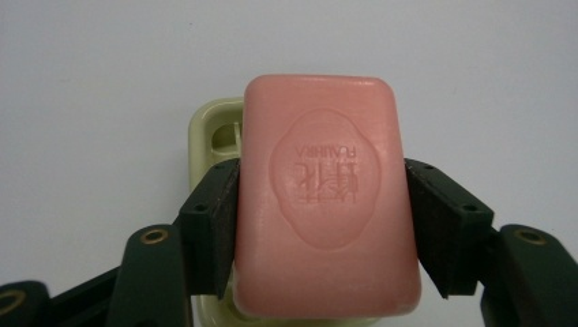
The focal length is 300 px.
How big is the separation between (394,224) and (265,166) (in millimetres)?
39

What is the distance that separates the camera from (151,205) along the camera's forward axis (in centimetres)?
16.2

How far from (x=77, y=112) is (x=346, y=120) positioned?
18.1 cm

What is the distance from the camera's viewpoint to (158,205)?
0.16 metres

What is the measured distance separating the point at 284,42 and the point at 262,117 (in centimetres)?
16.6

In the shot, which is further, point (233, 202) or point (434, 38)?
point (434, 38)

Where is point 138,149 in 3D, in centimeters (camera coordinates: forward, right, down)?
(17.8, -9.0, -0.8)

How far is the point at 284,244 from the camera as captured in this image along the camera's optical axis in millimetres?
78

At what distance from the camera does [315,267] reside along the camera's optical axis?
0.08 m

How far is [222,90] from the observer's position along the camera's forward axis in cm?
20.5

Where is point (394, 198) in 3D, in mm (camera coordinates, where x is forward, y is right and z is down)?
(83, 30, 10)

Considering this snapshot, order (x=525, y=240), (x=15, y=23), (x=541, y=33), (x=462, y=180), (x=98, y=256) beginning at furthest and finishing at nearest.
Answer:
(x=541, y=33)
(x=15, y=23)
(x=462, y=180)
(x=98, y=256)
(x=525, y=240)

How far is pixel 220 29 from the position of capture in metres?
0.23

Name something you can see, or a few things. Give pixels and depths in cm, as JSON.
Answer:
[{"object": "pale cream soap dish", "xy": [214, 128], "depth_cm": 16.3}]

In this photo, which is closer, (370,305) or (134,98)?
(370,305)

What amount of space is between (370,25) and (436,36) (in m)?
0.06

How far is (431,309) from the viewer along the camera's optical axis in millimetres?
150

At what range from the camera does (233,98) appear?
164 mm
